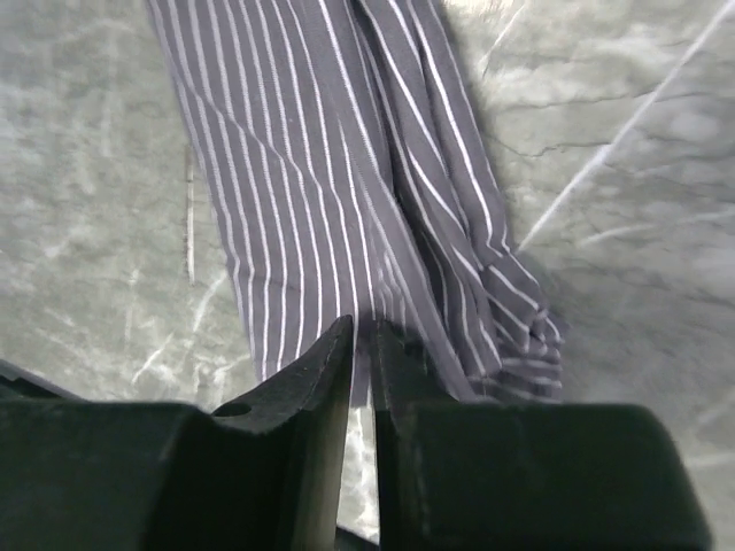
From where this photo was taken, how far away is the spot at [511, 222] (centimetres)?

Around 13.5 cm.

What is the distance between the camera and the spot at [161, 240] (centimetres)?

Its depth is about 18.9 cm.

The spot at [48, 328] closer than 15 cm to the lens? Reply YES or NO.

NO

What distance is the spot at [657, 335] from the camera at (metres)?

Its depth is about 0.133 m.

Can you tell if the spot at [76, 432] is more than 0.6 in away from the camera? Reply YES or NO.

YES

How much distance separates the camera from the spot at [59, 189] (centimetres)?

About 19.9 cm from the camera.

